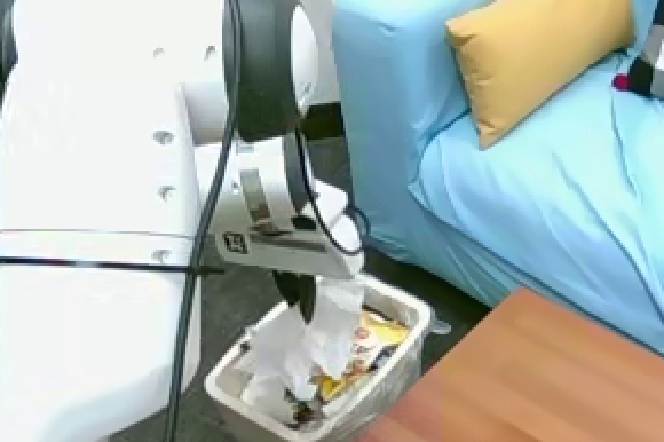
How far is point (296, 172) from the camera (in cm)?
94.2
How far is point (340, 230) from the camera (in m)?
1.08
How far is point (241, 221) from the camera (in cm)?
95.6
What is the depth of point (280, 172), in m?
0.94
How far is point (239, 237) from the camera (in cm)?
114.4
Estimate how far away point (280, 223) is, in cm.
106.6
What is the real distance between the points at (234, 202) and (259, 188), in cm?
3.0
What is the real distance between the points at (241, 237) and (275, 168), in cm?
22.8
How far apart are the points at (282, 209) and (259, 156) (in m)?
0.06
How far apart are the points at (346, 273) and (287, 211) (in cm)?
16.0
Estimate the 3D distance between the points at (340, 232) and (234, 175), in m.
0.18
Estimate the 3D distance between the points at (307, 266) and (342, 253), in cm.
6.7
